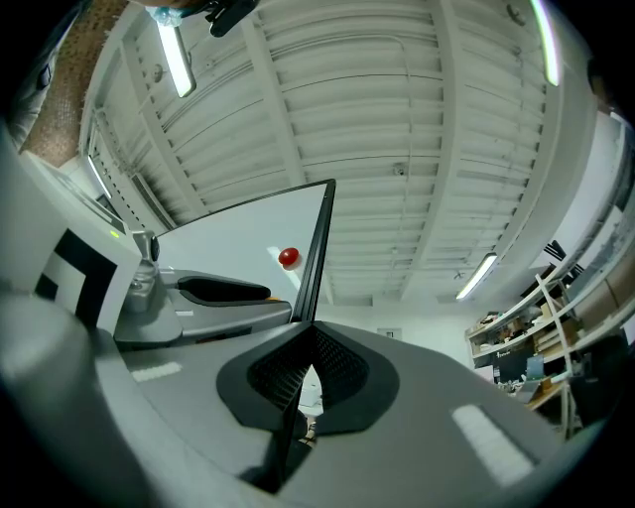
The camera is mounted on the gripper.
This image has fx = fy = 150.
Tell me which of the point at x=414, y=298 and the point at x=436, y=346 sits nearer to the lens. -> point at x=436, y=346
Tell me which of the point at x=390, y=160 and the point at x=397, y=321 sits nearer to the lens. -> point at x=390, y=160
Tell me which of the point at x=443, y=265 and the point at x=322, y=119 sits nearer to the lens. -> point at x=322, y=119
Looking at this photo, what's the depth of the point at x=190, y=307? I need it in cm. A rough figure will do. Digits only. -> 7
Please determine how far apart the point at x=390, y=160 and the point at x=414, y=298 are. I need it in cm. A rough figure will do. Digits only. -> 288
